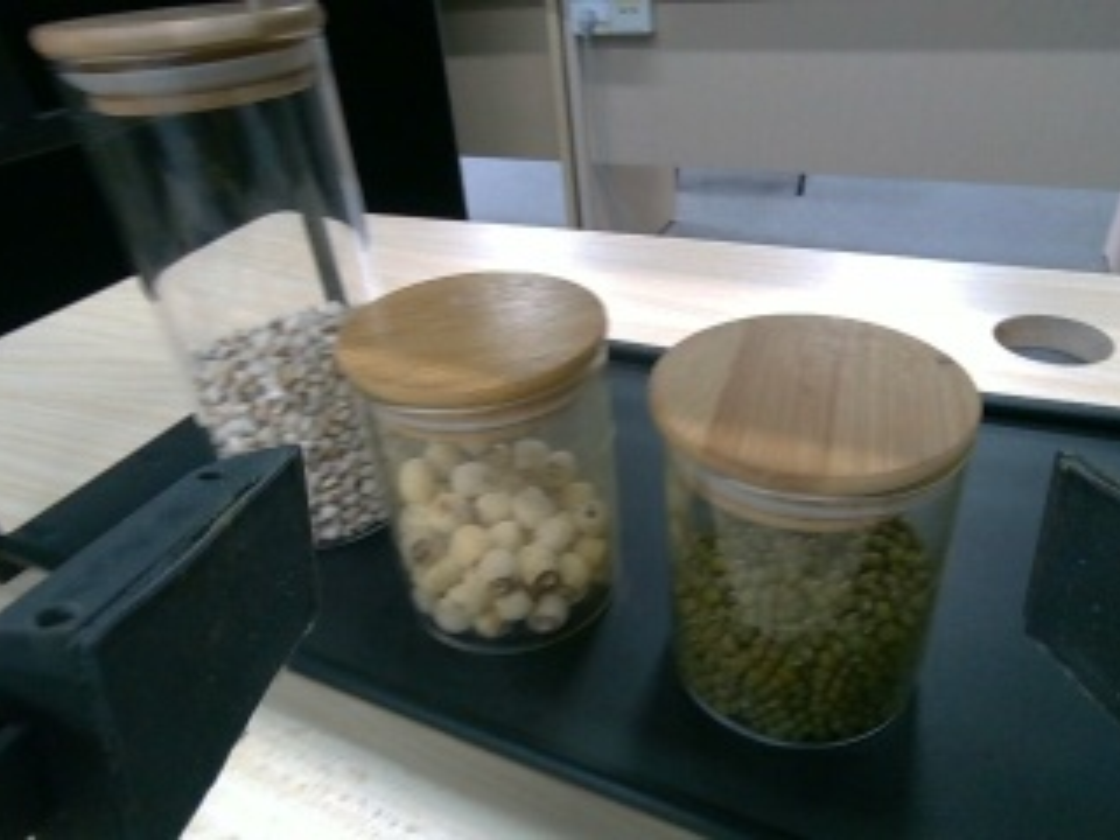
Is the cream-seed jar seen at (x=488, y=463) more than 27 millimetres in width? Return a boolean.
True
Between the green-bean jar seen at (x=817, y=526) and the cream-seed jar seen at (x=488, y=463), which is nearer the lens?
green-bean jar
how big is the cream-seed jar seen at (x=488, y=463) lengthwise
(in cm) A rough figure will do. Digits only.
11
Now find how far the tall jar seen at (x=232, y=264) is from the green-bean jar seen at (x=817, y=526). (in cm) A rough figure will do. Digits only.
18
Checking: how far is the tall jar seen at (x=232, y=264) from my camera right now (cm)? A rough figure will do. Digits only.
22
